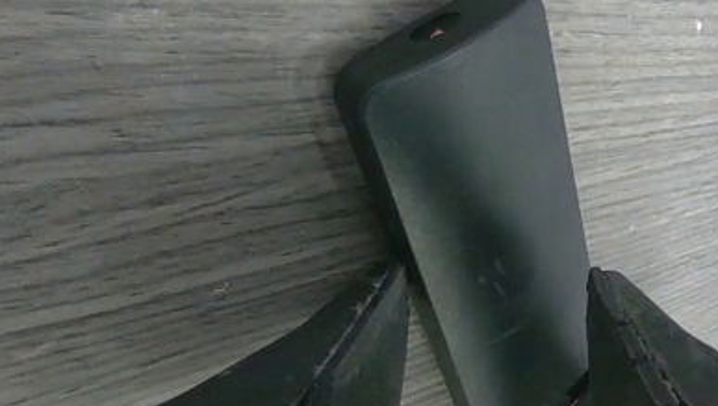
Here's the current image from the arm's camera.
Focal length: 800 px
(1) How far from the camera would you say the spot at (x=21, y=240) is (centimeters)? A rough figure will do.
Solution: Roughly 11 cm.
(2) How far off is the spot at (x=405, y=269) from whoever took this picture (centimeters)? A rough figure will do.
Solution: Roughly 15 cm.
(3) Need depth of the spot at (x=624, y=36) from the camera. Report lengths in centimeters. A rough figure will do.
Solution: Roughly 17 cm.
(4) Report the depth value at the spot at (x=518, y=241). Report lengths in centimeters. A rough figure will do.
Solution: Roughly 15 cm.
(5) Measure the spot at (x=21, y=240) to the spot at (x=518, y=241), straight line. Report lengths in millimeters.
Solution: Roughly 82 mm.
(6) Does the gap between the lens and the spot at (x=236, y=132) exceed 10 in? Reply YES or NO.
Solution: NO.
